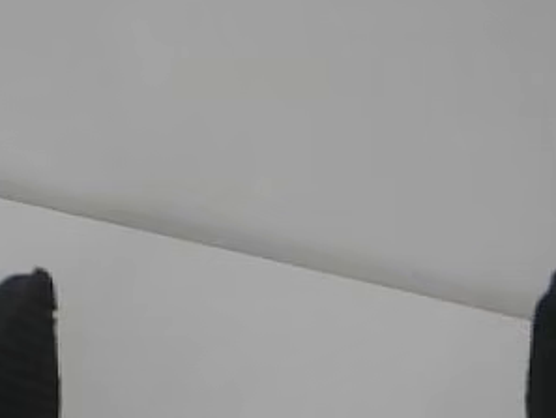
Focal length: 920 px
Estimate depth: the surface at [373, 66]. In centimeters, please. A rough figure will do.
51 cm.

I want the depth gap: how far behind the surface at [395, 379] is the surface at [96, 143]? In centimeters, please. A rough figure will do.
10 cm.

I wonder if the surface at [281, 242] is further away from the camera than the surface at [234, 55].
Yes.

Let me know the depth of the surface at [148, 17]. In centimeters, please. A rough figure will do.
54 cm.

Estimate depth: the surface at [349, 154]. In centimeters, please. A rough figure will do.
55 cm.

